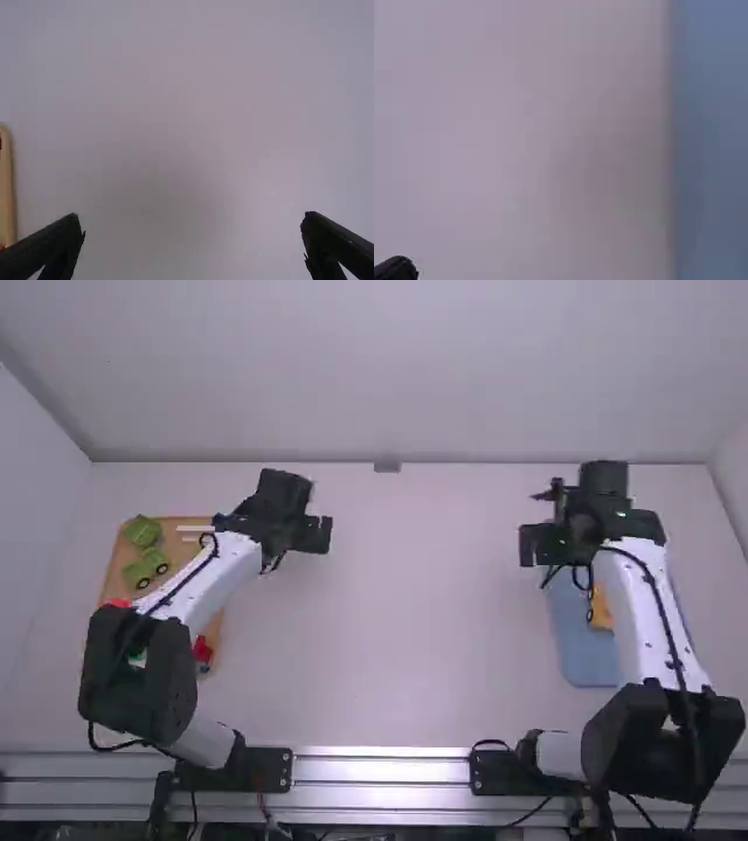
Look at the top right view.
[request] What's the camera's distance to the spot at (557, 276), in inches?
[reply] 11.8 in.
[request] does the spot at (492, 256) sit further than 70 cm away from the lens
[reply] Nope.
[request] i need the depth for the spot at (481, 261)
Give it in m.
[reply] 0.305 m.
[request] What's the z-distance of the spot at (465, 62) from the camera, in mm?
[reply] 303 mm.
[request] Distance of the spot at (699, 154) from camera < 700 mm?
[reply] Yep.
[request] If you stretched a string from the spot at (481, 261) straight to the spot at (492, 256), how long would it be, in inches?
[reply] 0.4 in.
